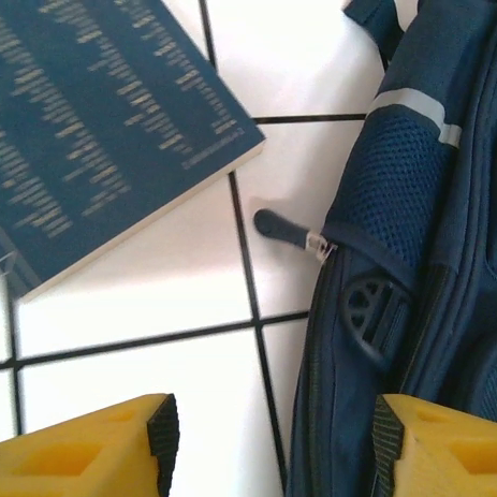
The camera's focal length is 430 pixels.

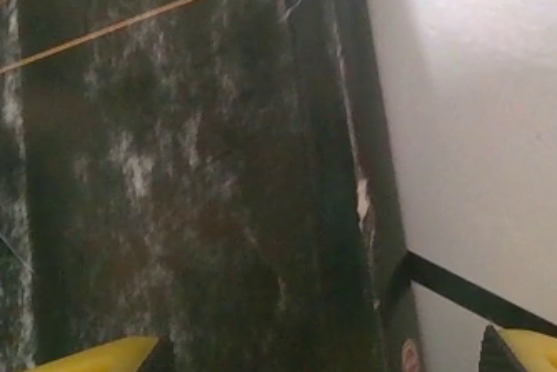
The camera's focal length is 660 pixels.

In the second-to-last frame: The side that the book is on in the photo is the left.
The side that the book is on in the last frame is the left.
